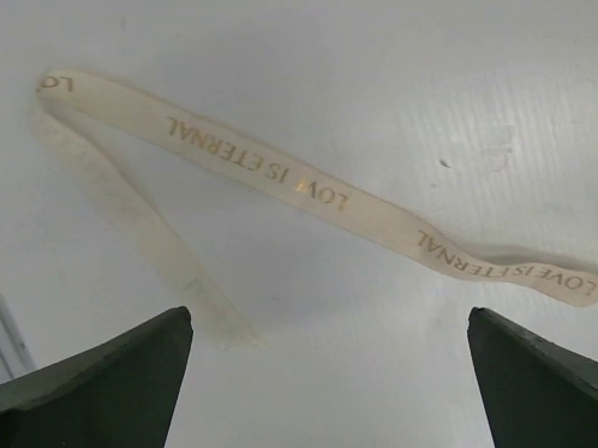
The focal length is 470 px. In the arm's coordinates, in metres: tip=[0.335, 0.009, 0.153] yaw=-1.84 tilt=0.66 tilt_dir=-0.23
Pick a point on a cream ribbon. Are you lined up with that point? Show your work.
Cream ribbon: at (216, 148)
Going straight down, the gripper lands at: (337, 241)
Offset right in the picture ≈ -0.069 m
Offset up in the picture ≈ 0.056 m
Picture right, in the arm's axes = (cos(yaw), sin(yaw)) = (cos(-1.84), sin(-1.84)) = (-0.266, -0.964)
Picture up, in the arm's axes = (-sin(yaw), cos(yaw)) = (0.964, -0.266)
Move = offset right × picture right + offset up × picture up = -0.069 × (-0.266, -0.964) + 0.056 × (0.964, -0.266) = (0.072, 0.052) m
New position = tip + move = (0.335, 0.009) + (0.072, 0.052) = (0.407, 0.061) m
Distance to move = √(0.072² + 0.052²) = 0.089 m
Lined up (within 0.02 m)? 0.089 ≥ 0.02, so no
